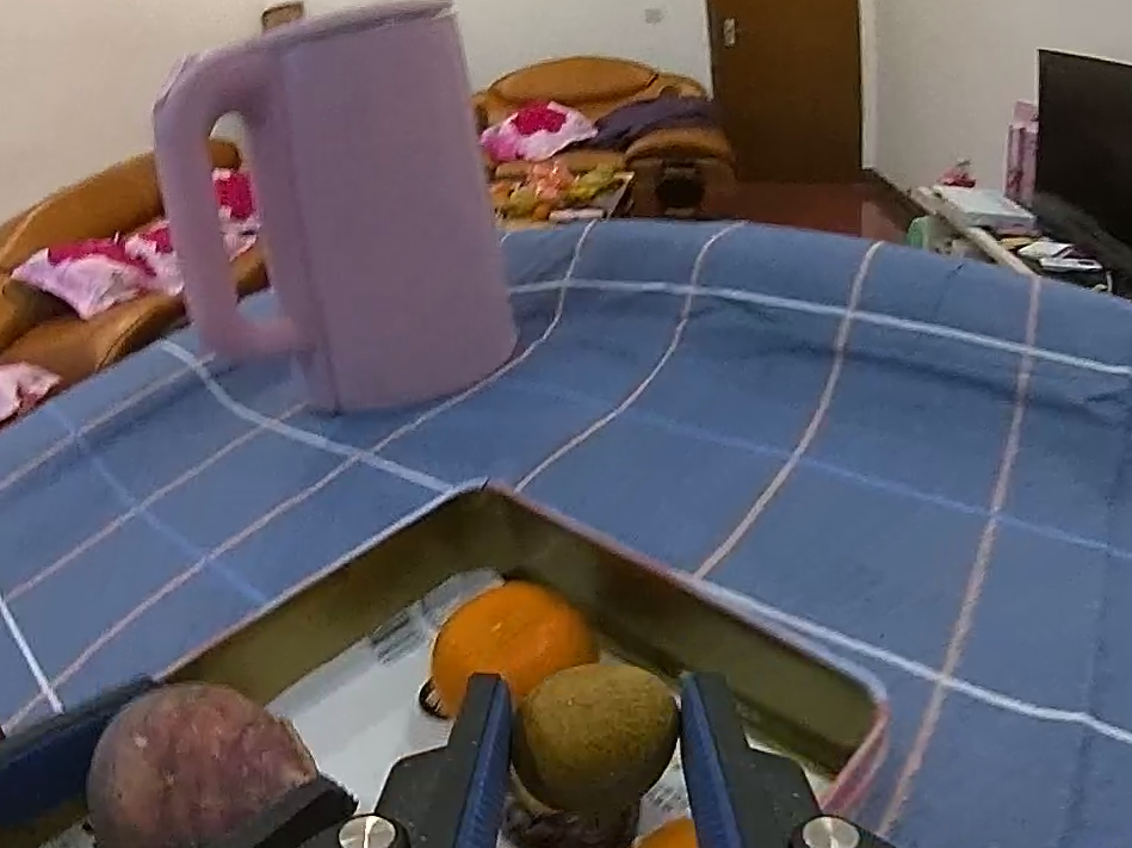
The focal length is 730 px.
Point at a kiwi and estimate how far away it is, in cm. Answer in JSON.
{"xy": [597, 730], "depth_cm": 11.4}
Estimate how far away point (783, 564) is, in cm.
25.3
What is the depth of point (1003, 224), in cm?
164.4
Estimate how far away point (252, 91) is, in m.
0.276
